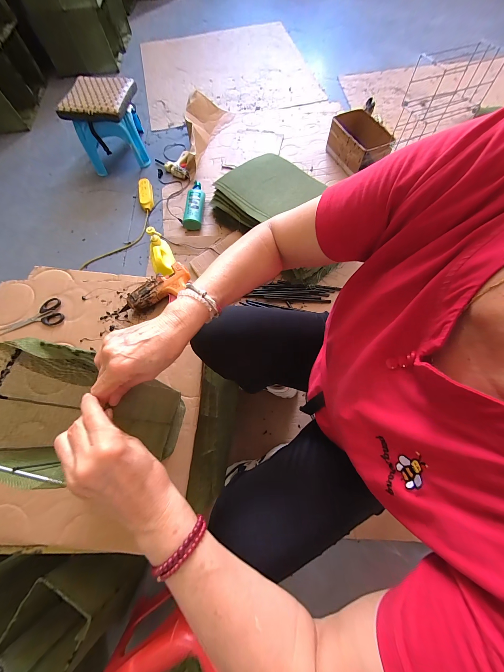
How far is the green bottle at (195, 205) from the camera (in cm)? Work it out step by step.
Opposite edges: (198, 181), (190, 231)
Physical size: about 23.9 cm
Size in the image = sqrt((198 - 190)^2 + (231 - 181)^2) = 51 px
Focal length: about 240 px
Distance from the camera = focal length * physical size / size in the image = 240 * 23.9 / 51 = 112.5 cm
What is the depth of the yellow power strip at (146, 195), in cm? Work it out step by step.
Opposite edges: (144, 178), (147, 212)
Physical size: about 17.1 cm
Size in the image = sqrt((147 - 144)^2 + (212 - 178)^2) = 34 px
Distance from the camera = focal length * physical size / size in the image = 240 * 17.1 / 34 = 120.7 cm
